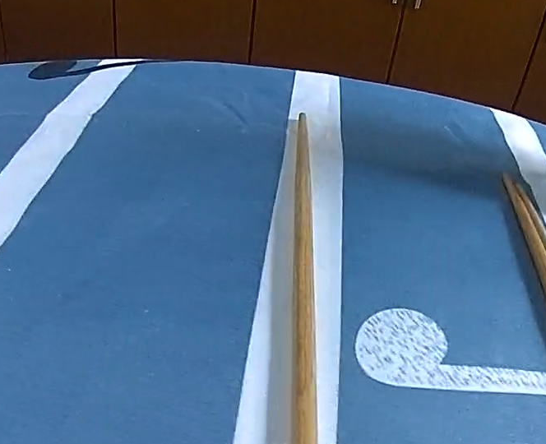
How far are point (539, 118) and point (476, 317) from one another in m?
1.401

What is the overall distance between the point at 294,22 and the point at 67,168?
115.8 centimetres

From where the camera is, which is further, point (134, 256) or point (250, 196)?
point (250, 196)

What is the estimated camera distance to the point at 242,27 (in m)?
1.276

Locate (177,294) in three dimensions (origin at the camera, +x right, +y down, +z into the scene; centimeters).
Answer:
(-3.2, 2.3, 16.3)

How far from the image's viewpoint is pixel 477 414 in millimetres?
135

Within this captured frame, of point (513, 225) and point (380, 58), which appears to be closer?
point (513, 225)

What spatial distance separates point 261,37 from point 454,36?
49.8cm

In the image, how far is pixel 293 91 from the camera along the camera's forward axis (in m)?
0.296

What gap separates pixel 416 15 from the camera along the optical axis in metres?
1.203

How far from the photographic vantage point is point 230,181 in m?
0.216

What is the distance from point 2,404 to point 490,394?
14.9 cm

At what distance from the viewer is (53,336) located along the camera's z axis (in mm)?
145

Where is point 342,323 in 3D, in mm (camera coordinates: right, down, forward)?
(22, 32, 159)

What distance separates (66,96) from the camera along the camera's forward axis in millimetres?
278

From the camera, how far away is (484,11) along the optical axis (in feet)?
3.814

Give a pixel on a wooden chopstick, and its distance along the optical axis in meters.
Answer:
(304, 299), 0.161 meters

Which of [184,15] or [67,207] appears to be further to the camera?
[184,15]
